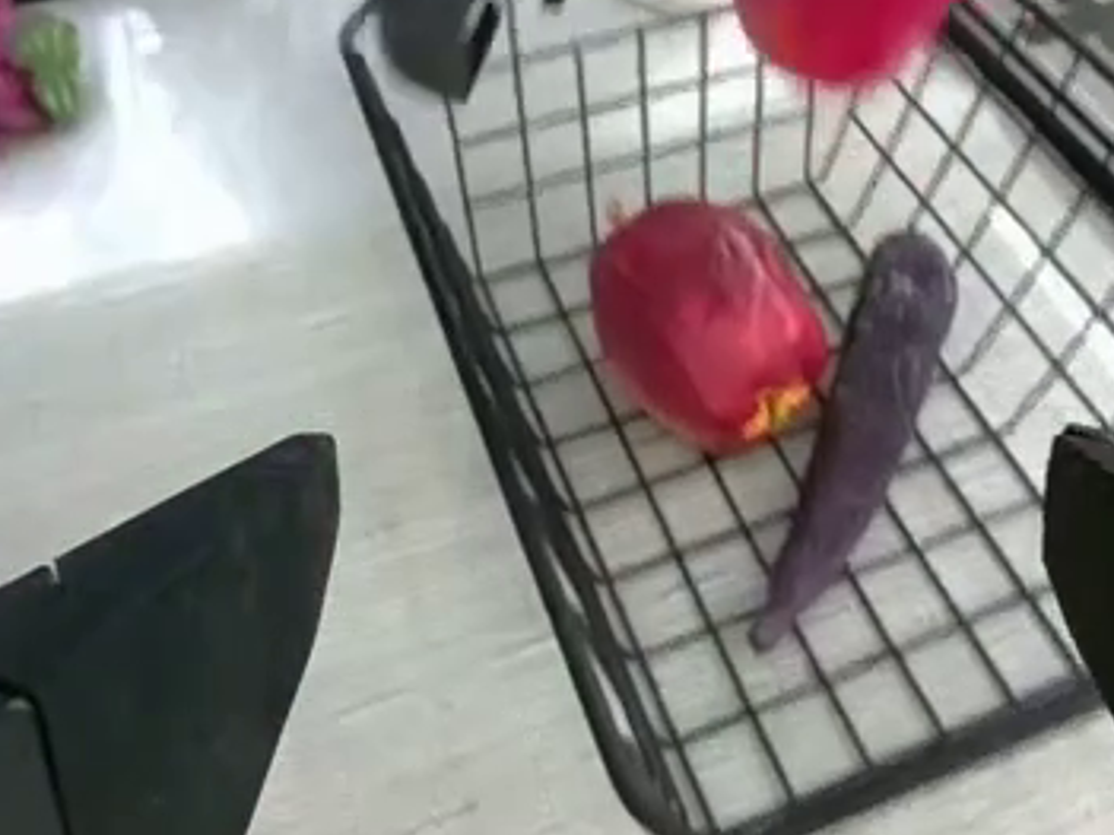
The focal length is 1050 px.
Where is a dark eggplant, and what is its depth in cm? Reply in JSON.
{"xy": [861, 411], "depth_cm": 35.0}
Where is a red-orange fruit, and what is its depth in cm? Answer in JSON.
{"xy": [696, 322], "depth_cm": 33.6}
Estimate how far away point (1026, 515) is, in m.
0.355
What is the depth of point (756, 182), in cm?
45.4
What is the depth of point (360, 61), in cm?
32.5
